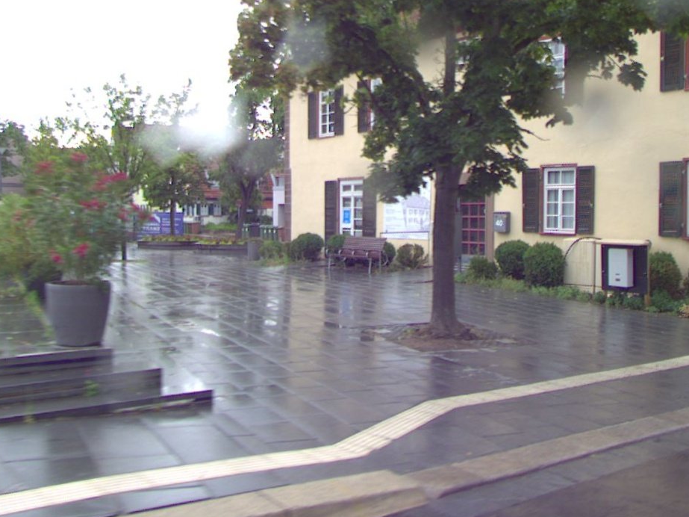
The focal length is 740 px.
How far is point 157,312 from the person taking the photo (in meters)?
12.2

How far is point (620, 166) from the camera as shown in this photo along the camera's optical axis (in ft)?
54.5

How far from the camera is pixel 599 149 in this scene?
55.7ft

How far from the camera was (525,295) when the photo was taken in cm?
1692

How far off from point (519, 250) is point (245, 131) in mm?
18888

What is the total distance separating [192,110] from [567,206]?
91.1ft

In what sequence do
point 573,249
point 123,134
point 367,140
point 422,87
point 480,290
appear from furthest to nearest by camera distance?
point 123,134 → point 573,249 → point 480,290 → point 367,140 → point 422,87

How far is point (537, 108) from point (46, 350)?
649cm

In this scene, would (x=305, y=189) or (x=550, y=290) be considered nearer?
(x=550, y=290)

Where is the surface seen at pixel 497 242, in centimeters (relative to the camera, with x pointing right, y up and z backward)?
(390, 41, -1933)

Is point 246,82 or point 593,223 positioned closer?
point 246,82

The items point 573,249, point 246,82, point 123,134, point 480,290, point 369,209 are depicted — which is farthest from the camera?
point 123,134

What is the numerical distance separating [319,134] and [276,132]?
441 inches

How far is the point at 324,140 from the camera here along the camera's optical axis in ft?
81.5

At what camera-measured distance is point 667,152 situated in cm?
1579

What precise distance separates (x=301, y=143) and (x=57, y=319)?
19884 millimetres

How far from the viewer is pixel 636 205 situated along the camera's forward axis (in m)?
16.4

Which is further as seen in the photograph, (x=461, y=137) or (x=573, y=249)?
(x=573, y=249)

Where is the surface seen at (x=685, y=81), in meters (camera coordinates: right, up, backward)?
(6.86, 3.44, -15.44)

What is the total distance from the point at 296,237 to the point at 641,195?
454 inches

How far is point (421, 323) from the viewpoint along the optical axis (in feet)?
38.1

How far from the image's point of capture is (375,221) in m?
22.9

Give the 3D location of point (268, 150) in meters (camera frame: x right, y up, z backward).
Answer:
(-3.52, 4.76, -33.81)
